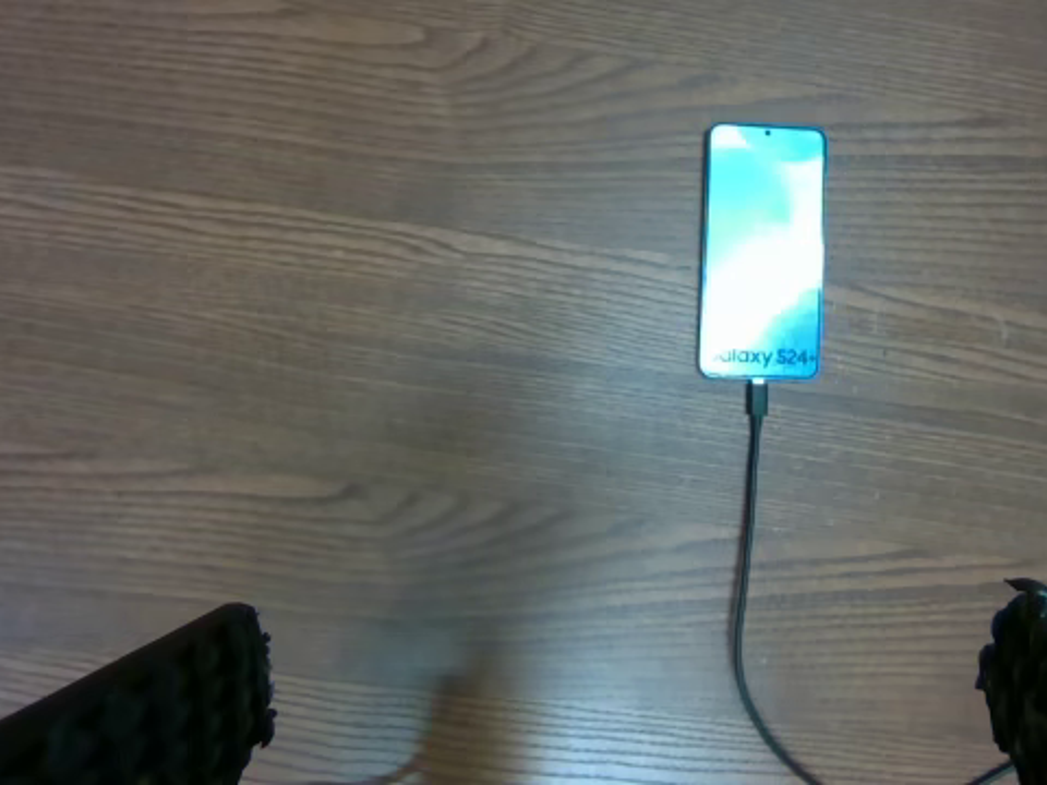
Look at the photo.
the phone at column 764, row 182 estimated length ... 0.156 m
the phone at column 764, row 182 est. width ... 0.075 m
